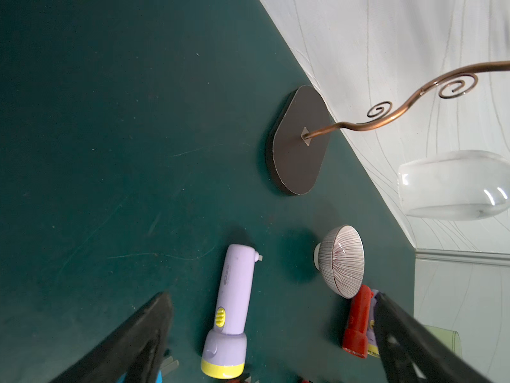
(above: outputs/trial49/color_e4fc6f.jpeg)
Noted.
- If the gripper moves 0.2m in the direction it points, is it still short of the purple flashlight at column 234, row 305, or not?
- no
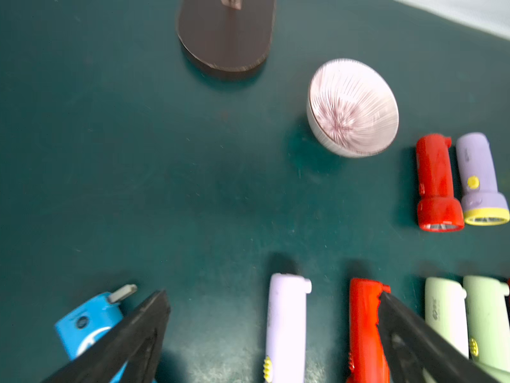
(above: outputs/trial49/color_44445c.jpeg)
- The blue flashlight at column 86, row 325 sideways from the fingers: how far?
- From here, 0.142m left.
